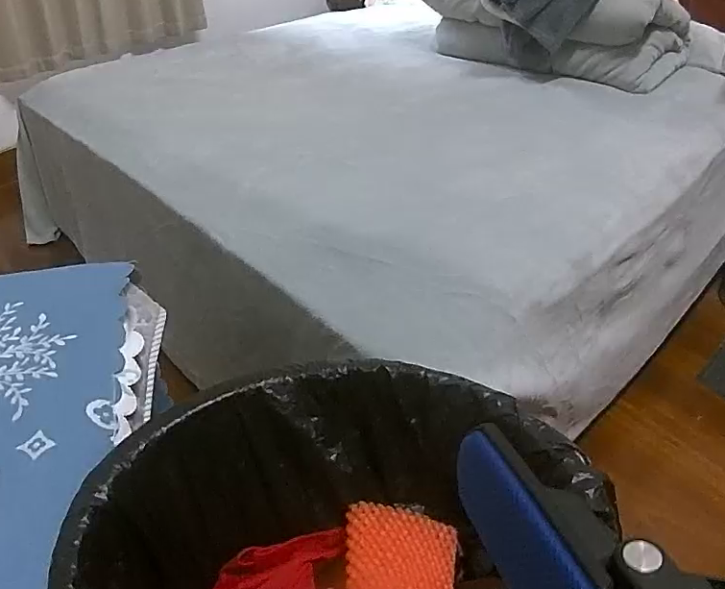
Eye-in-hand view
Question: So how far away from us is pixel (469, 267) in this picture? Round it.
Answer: 66 cm

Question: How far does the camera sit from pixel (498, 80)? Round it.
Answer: 135 cm

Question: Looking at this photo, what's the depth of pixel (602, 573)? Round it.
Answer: 8 cm

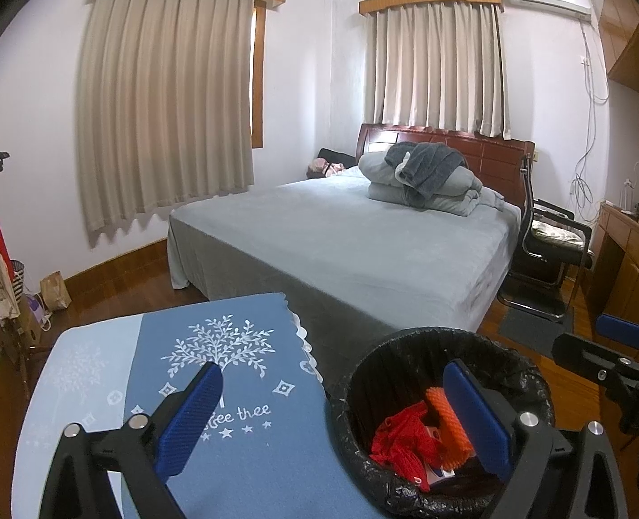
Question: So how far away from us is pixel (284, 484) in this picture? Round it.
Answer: 23 cm

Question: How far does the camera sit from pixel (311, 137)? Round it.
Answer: 293 cm

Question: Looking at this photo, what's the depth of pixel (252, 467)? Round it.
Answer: 25 cm

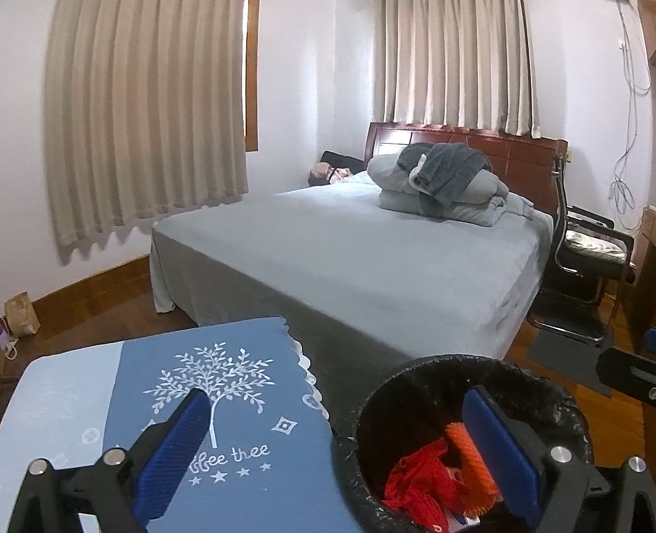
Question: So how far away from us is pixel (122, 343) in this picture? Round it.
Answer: 50 cm

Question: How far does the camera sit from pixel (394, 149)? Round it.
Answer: 265 cm

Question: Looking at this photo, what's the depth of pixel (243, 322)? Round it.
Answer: 58 cm

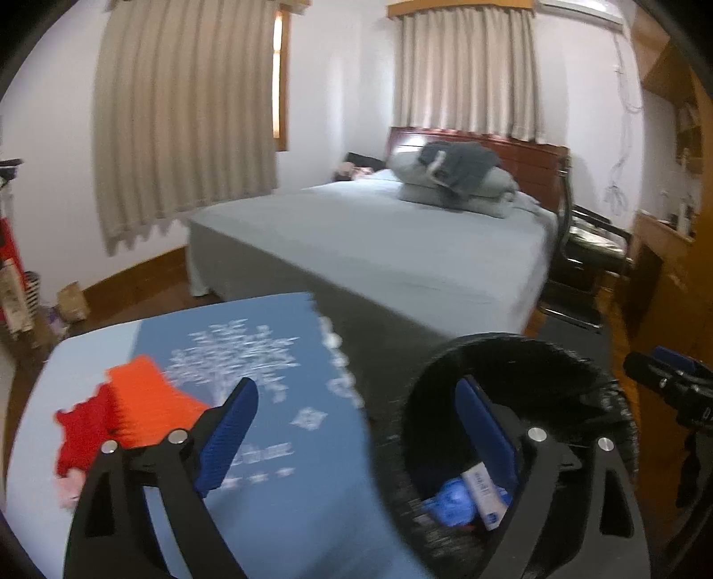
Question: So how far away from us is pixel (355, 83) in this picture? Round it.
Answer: 237 cm

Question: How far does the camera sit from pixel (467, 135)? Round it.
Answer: 191 cm

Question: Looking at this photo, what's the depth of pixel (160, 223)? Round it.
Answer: 159 cm

